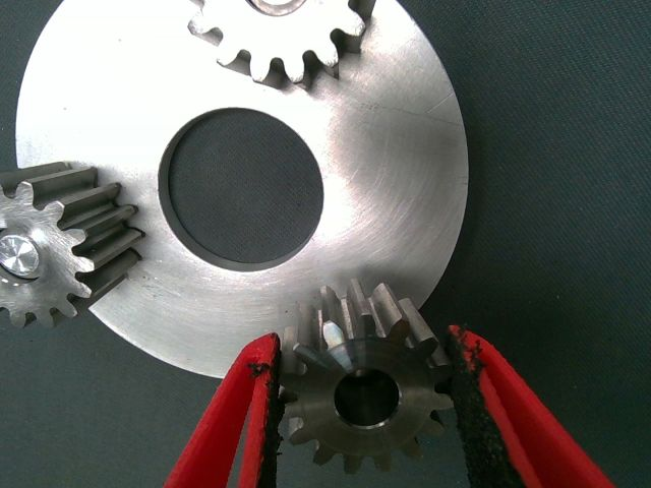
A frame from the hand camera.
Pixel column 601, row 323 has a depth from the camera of 13.7cm.
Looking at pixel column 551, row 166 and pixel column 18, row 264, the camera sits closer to pixel column 18, row 264.
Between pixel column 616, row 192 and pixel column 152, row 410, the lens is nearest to pixel column 616, row 192.
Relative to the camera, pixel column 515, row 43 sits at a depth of 11.3cm.
